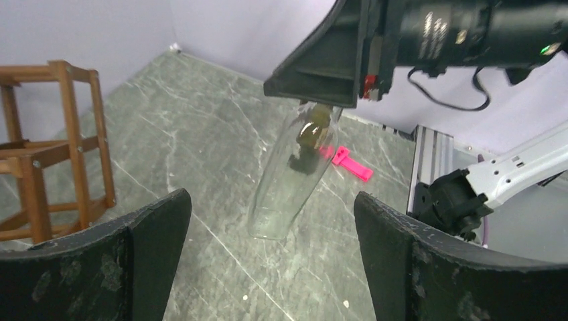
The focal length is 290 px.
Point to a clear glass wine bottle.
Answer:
(288, 180)

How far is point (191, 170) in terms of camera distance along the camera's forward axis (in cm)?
56.7

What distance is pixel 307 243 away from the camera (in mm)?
510

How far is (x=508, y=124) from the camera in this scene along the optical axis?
65.7 centimetres

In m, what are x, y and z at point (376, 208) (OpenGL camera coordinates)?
(0.038, -0.019, -0.118)

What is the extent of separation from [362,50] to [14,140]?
532 mm

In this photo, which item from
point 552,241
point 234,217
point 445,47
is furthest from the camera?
point 552,241

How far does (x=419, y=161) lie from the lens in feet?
2.182

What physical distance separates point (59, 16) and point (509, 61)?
0.665 meters

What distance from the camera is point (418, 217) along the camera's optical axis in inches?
21.57

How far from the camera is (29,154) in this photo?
282mm

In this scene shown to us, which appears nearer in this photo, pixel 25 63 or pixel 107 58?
pixel 25 63

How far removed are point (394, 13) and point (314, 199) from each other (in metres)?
0.418

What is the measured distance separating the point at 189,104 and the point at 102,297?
25.57 inches

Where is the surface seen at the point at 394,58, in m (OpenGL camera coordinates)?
(0.077, 0.072, -0.199)

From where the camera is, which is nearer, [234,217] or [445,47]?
[445,47]

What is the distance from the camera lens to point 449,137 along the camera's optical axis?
729 mm

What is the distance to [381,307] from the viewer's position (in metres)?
0.110
